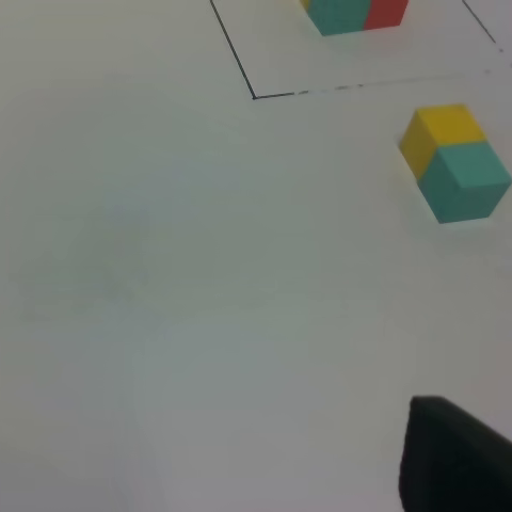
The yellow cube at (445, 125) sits 41.5 centimeters from the gripper's fingertips.
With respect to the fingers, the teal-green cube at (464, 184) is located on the right.
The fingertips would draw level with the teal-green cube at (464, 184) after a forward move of 32.0 centimeters.
